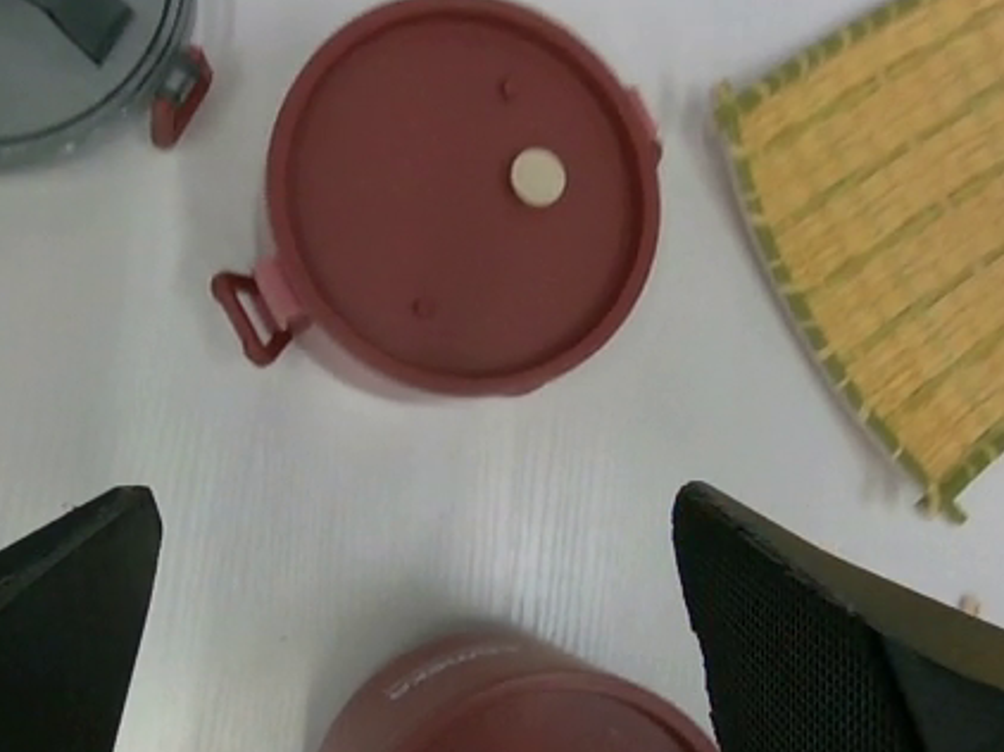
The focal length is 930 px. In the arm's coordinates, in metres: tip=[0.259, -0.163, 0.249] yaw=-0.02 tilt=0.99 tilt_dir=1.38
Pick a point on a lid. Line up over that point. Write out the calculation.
Lid: pixel (467, 163)
Going straight down, the gripper lands at: (275, 495)
Error right in the image ≈ 0.062 m
Error up in the image ≈ 0.120 m
Image right, in the arm's axes = (cos(yaw), sin(yaw)) = (cos(-0.02), sin(-0.02)) = (1.000, -0.020)
Image up, in the arm's axes = (-sin(yaw), cos(yaw)) = (0.020, 1.000)
Move = error right * image right + error up * image up = 0.062 * (1.000, -0.020) + 0.120 * (0.020, 1.000) = (0.064, 0.119) m
Goal = tip + move = (0.259, -0.163) + (0.064, 0.119) = (0.323, -0.044) m
Distance to move = sqrt(0.064^2 + 0.119^2) = 0.135 m
Lined up before moving (within 0.02 m)? 0.135 >= 0.02, so no
